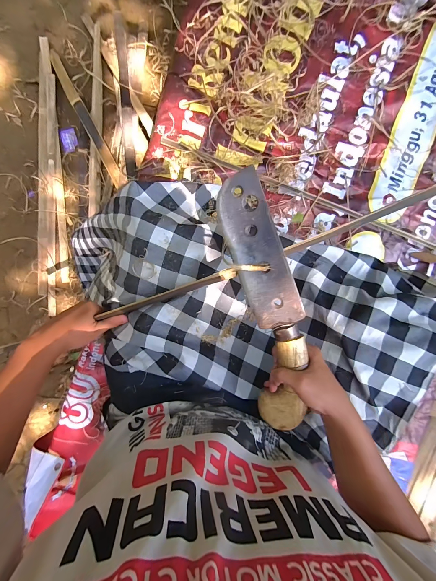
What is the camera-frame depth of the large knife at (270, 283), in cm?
34.4
